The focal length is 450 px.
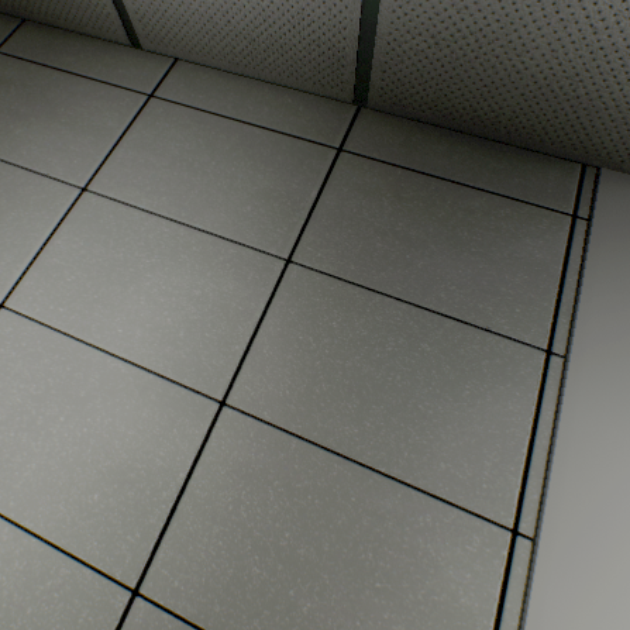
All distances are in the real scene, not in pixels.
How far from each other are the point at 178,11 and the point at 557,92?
4.36ft

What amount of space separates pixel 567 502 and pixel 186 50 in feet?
6.44

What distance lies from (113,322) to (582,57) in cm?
157

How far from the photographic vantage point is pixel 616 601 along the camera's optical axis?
1.15 metres

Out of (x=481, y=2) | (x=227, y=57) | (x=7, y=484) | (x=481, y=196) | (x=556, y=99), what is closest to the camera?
(x=481, y=2)

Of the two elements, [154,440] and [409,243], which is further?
[409,243]

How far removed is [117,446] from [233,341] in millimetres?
428

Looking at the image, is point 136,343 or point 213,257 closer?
point 136,343

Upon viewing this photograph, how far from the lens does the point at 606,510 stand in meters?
1.21

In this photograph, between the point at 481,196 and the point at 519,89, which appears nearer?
the point at 519,89

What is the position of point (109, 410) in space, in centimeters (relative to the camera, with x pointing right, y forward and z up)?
(-60, 131, -27)

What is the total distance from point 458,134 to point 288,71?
679mm

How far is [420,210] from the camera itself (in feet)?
4.99

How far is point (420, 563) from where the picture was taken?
47.1 inches

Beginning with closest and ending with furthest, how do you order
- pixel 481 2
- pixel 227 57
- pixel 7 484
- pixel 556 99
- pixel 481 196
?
1. pixel 481 2
2. pixel 7 484
3. pixel 556 99
4. pixel 481 196
5. pixel 227 57

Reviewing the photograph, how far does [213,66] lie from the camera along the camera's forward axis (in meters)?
1.72

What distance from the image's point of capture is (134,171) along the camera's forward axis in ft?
5.21

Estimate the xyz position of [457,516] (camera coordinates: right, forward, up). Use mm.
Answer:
(354, 1229, -498)

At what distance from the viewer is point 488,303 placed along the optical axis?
1412mm

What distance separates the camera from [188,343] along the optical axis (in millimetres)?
1376

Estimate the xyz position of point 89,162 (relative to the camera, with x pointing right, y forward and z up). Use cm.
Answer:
(-86, 160, 58)

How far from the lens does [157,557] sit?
3.93 ft

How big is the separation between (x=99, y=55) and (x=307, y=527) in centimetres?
198
